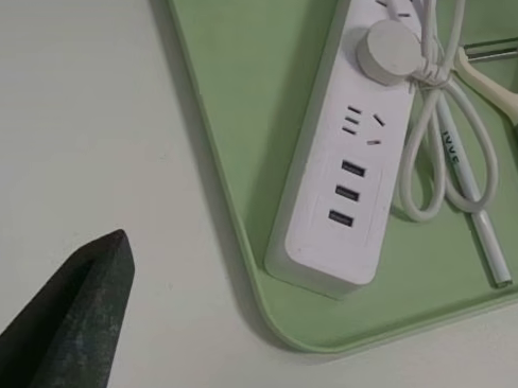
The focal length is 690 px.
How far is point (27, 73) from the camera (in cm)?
32.1
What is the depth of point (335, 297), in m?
0.348
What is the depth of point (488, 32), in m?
0.445
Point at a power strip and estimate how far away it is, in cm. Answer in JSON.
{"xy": [322, 259], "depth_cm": 32.1}
